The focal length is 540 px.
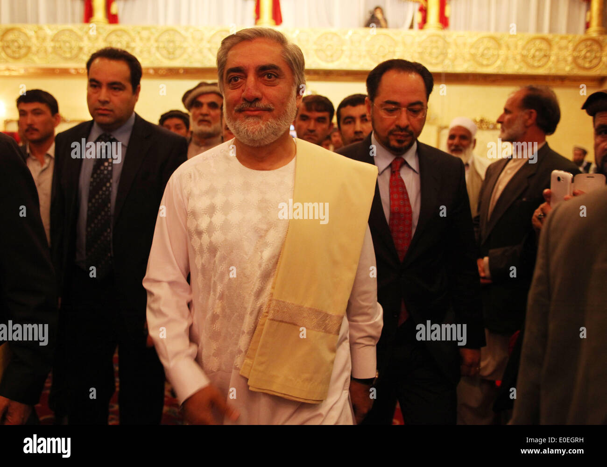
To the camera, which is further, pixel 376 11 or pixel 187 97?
pixel 376 11

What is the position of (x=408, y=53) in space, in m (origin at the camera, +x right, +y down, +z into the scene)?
(1.58, -2.71, 8.15)

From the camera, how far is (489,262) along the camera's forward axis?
9.73ft

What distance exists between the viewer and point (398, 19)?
8.52 metres

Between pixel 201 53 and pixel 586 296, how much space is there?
311 inches

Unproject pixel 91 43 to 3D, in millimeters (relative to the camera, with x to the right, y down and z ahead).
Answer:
(-3237, -2902, 8250)

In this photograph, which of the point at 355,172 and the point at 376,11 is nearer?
the point at 355,172

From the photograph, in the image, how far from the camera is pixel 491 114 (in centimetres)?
870

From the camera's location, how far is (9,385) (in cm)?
157

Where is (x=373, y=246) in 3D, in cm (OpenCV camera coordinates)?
(30, 6, 228)

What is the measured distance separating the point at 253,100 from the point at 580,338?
1.16 meters

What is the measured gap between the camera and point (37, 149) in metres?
4.05

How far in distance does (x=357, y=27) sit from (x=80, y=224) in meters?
6.78

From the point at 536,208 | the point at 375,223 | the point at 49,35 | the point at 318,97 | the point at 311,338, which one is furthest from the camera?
the point at 49,35

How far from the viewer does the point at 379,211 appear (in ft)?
7.66

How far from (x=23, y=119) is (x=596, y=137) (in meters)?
3.85

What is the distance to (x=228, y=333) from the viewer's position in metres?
1.72

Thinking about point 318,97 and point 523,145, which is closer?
point 523,145

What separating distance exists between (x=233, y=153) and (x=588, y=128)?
8.58 meters

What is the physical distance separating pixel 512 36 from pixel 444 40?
1.11 metres

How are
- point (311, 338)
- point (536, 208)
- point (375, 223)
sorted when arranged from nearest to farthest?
point (311, 338)
point (375, 223)
point (536, 208)

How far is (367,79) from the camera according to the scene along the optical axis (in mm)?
2584
